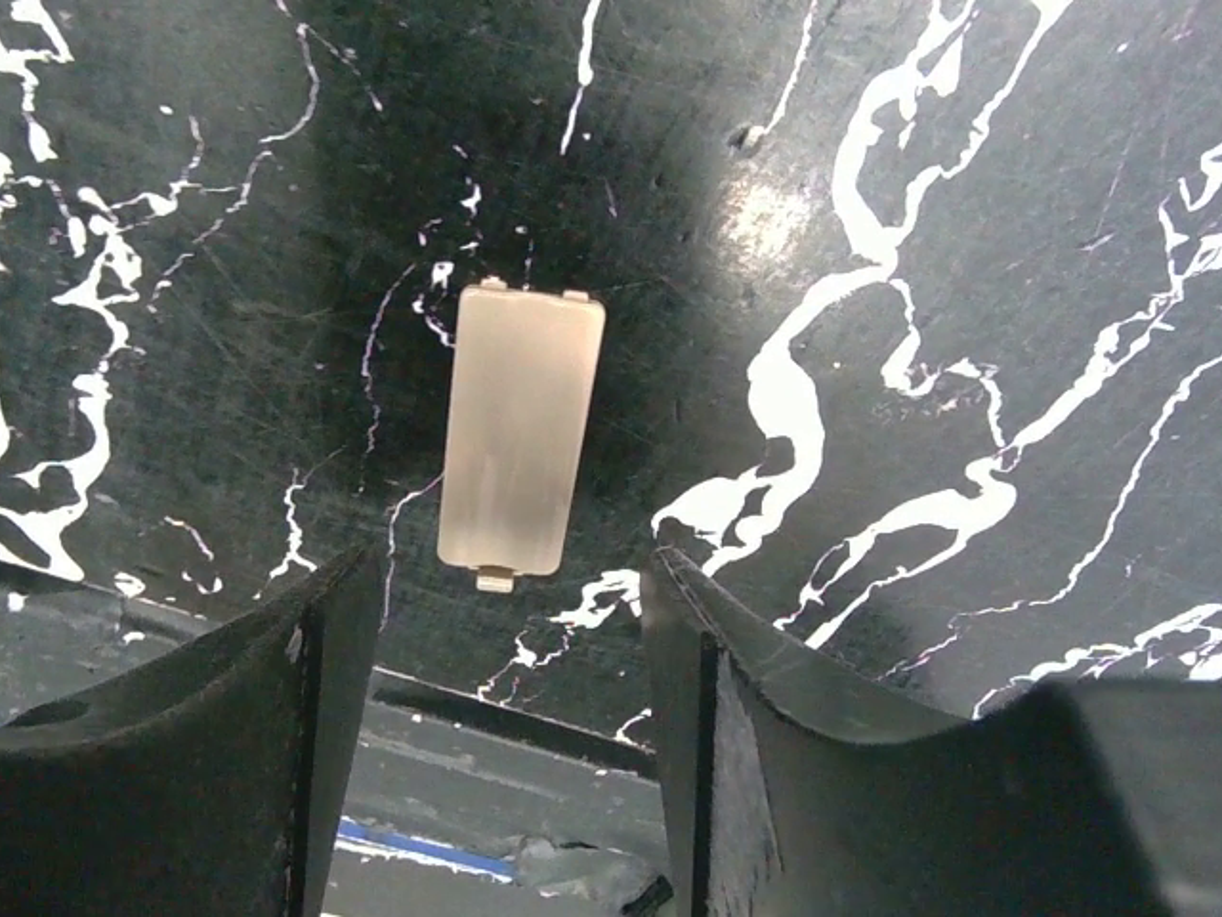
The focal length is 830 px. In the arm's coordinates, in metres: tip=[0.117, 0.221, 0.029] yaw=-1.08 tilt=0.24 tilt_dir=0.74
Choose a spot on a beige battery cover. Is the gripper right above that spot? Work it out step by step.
Beige battery cover: at (527, 333)
Where the gripper would land: (510, 530)
Offset right in the picture ≈ 0.004 m
Offset up in the picture ≈ 0.040 m
Picture right, in the arm's axes = (cos(yaw), sin(yaw)) = (cos(-1.08), sin(-1.08)) = (0.471, -0.882)
Picture up, in the arm's axes = (-sin(yaw), cos(yaw)) = (0.882, 0.471)
Move = offset right × picture right + offset up × picture up = 0.004 × (0.471, -0.882) + 0.040 × (0.882, 0.471) = (0.037, 0.015) m
Goal = tip + move = (0.117, 0.221) + (0.037, 0.015) = (0.154, 0.236) m
Length of the move = √(0.037² + 0.015²) = 0.040 m
Lined up (within 0.02 m)? 0.040 ≥ 0.02, so no
